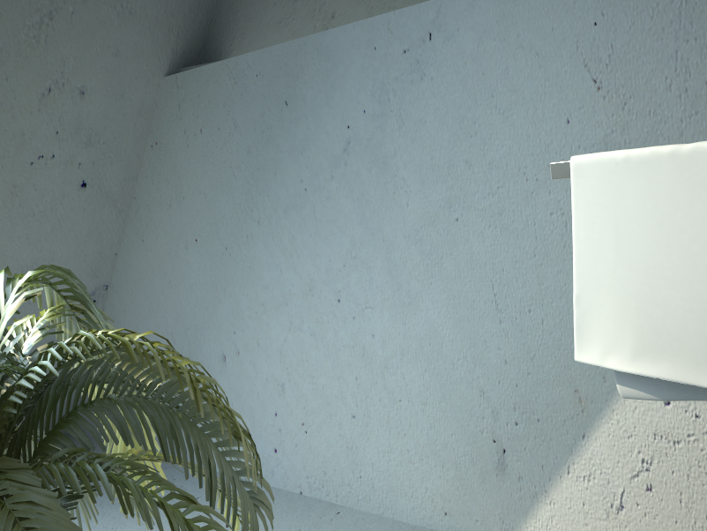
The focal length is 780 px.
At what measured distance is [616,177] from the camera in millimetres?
1269

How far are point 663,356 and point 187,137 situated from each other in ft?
4.87

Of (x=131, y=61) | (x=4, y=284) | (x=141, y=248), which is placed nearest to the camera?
(x=131, y=61)

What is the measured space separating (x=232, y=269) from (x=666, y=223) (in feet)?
4.29

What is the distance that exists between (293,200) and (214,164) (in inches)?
12.5

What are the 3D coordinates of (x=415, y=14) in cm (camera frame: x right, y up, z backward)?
(13, 54, -169)

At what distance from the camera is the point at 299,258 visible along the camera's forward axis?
2054 mm

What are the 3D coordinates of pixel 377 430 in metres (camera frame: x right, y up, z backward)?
(0.06, -0.41, -1.98)

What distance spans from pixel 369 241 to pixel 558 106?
1.86 ft

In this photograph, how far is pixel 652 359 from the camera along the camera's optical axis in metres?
1.28

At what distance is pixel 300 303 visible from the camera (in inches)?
82.0

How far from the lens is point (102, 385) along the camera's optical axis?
1.26 metres

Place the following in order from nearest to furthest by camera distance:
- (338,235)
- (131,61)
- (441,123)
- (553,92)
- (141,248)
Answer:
(553,92) → (441,123) → (338,235) → (131,61) → (141,248)

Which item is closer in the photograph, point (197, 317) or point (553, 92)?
point (553, 92)

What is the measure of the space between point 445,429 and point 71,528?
3.33ft

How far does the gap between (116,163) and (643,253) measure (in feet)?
5.36

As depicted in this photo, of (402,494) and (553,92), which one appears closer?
(553,92)

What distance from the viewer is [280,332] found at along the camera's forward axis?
2151mm

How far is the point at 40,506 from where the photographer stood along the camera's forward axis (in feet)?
3.34

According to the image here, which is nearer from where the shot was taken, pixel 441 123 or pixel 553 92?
pixel 553 92

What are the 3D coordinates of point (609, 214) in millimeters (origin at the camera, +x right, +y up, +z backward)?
(415, 83, -1286)

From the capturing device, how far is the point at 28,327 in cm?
146

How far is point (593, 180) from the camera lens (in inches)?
50.9
